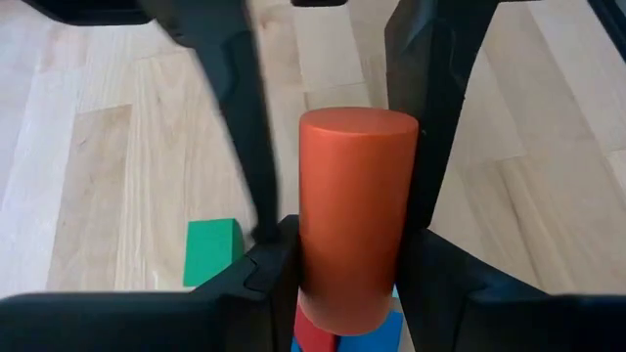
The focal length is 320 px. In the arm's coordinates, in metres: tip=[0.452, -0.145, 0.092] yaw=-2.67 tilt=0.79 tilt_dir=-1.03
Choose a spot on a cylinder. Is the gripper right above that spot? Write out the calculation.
Cylinder: at (357, 140)
Where the gripper would land: (344, 234)
Gap right in the image ≈ 0.002 m
Gap up in the image ≈ 0.007 m
Image right, in the arm's axes = (cos(yaw), sin(yaw)) = (cos(-2.67), sin(-2.67)) = (-0.891, -0.454)
Image up, in the arm's axes = (-sin(yaw), cos(yaw)) = (0.454, -0.891)
Move = gap right × image right + gap up × image up = 0.002 × (-0.891, -0.454) + 0.007 × (0.454, -0.891) = (0.001, -0.007) m
Target = tip + move = (0.452, -0.145) + (0.001, -0.007) = (0.453, -0.152) m
Length of the move = √(0.001² + (-0.007)²) = 0.007 m
Lined up (within 0.02 m)? 0.007 < 0.02, so yes
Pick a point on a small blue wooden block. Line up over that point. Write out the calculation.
Small blue wooden block: at (389, 330)
Where the gripper would land: (344, 234)
Gap right in the image ≈ 0.022 m
Gap up in the image ≈ -0.031 m
Image right, in the arm's axes = (cos(yaw), sin(yaw)) = (cos(-2.67), sin(-2.67)) = (-0.891, -0.454)
Image up, in the arm's axes = (-sin(yaw), cos(yaw)) = (0.454, -0.891)
Move = gap right × image right + gap up × image up = 0.022 × (-0.891, -0.454) + (-0.031) × (0.454, -0.891) = (-0.034, 0.018) m
Target = tip + move = (0.452, -0.145) + (-0.034, 0.018) = (0.418, -0.127) m
Length of the move = √((-0.034)² + 0.018²) = 0.038 m
Lined up to begin with (within 0.02 m)? 0.038 ≥ 0.02, so no
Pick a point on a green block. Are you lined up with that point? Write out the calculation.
Green block: at (213, 235)
Where the gripper would land: (344, 234)
Gap right in the image ≈ -0.075 m
Gap up in the image ≈ 0.019 m
Image right, in the arm's axes = (cos(yaw), sin(yaw)) = (cos(-2.67), sin(-2.67)) = (-0.891, -0.454)
Image up, in the arm's axes = (-sin(yaw), cos(yaw)) = (0.454, -0.891)
Move = gap right × image right + gap up × image up = -0.075 × (-0.891, -0.454) + 0.019 × (0.454, -0.891) = (0.075, 0.017) m
Target = tip + move = (0.452, -0.145) + (0.075, 0.017) = (0.527, -0.128) m
Length of the move = √(0.075² + 0.017²) = 0.077 m
Lined up (within 0.02 m)? 0.077 ≥ 0.02, so no
